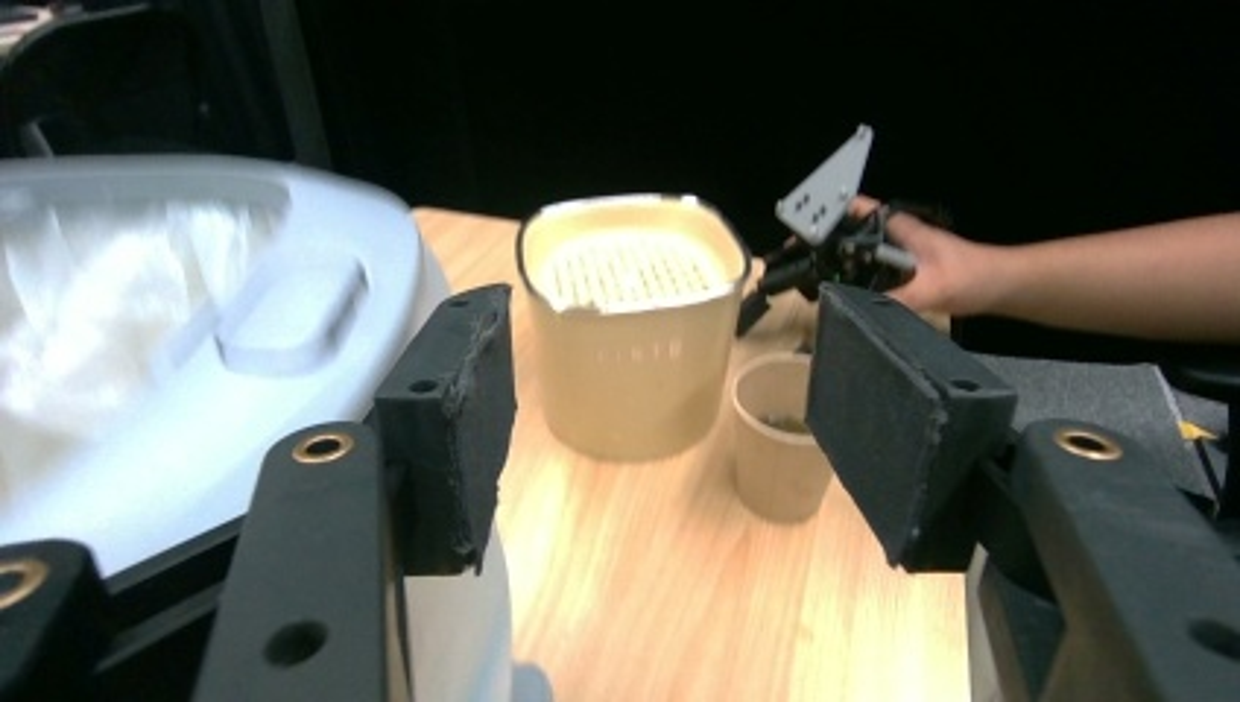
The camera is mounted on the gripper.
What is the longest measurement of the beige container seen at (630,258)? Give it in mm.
Approximately 186 millimeters.

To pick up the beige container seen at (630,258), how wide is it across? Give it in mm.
About 119 millimeters.

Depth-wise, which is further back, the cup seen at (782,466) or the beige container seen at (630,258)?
The beige container.

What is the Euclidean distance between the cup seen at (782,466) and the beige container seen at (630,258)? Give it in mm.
Estimated: 176 millimeters.

